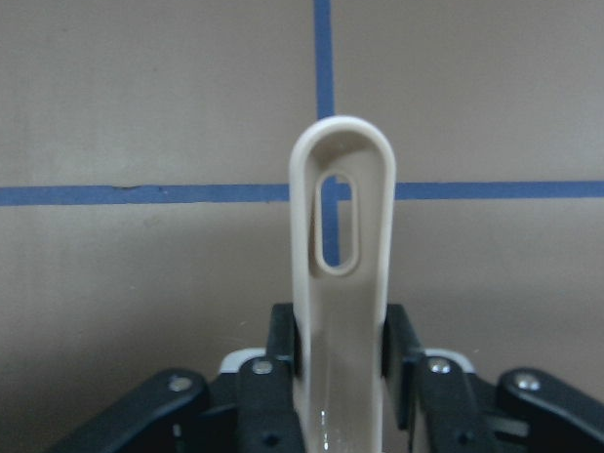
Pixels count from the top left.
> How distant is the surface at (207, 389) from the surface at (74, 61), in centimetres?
22 cm.
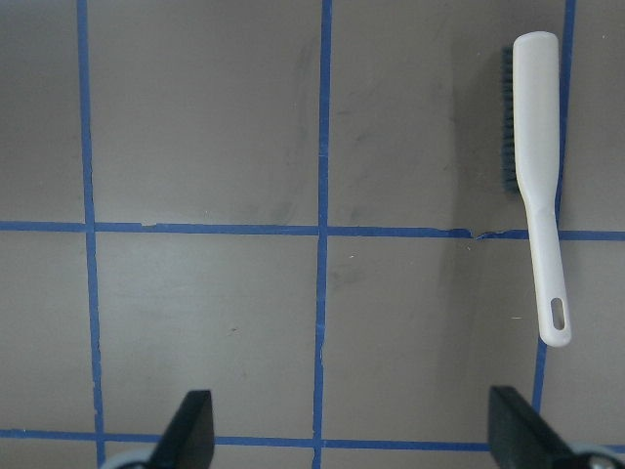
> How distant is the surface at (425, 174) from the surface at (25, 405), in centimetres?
51 cm.
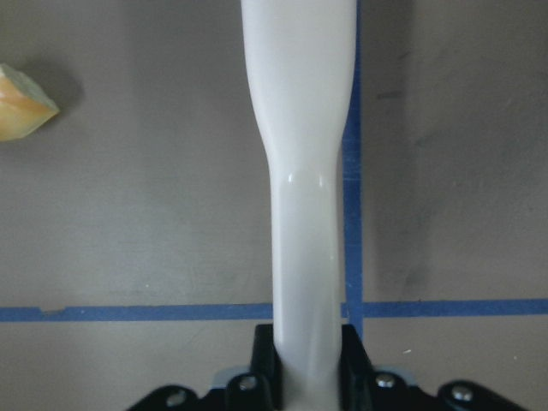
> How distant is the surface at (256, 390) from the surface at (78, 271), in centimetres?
17 cm.
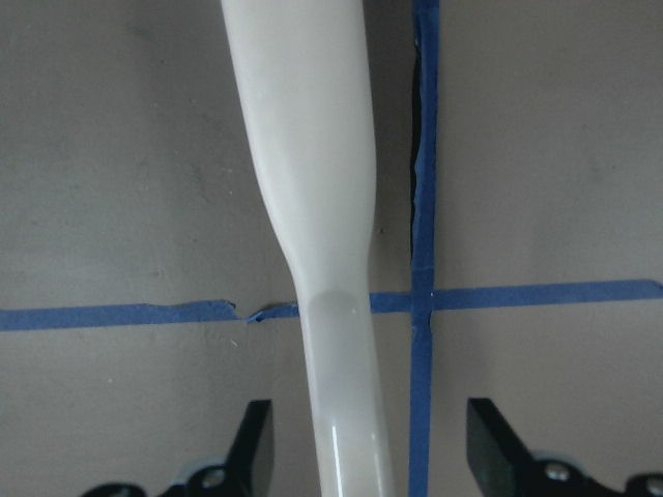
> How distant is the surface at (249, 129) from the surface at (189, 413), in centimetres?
15 cm.
